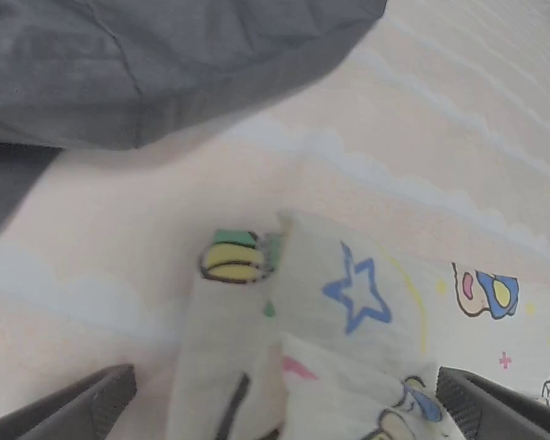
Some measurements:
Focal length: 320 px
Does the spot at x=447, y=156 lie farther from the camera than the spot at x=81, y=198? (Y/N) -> Y
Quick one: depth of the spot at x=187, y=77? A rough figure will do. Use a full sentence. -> In this image, the depth of the spot at x=187, y=77 is roughly 8 centimetres.
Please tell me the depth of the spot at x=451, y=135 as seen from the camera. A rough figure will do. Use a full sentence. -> The spot at x=451, y=135 lies at roughly 17 centimetres from the camera.
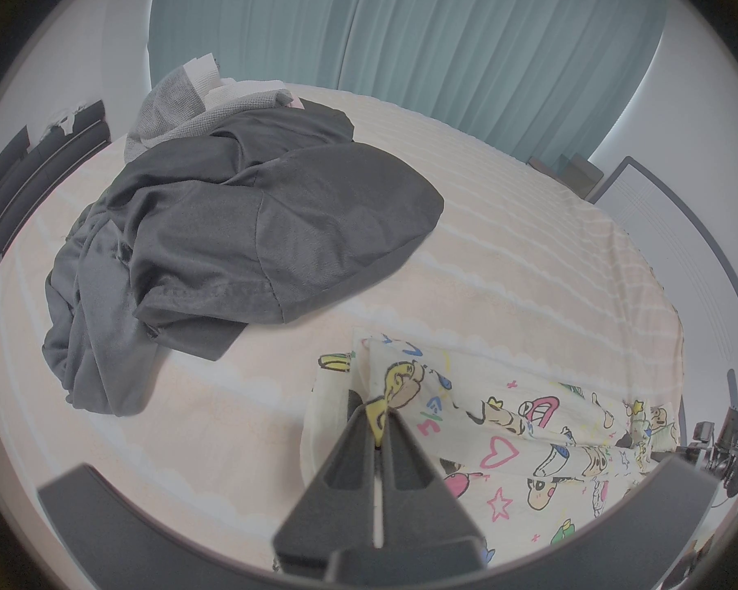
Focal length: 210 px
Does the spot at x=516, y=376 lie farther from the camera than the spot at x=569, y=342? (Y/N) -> N
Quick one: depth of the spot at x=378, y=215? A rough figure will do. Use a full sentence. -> In this image, the depth of the spot at x=378, y=215 is roughly 19 centimetres.
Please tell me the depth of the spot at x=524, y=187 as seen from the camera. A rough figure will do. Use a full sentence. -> The spot at x=524, y=187 lies at roughly 52 centimetres from the camera.
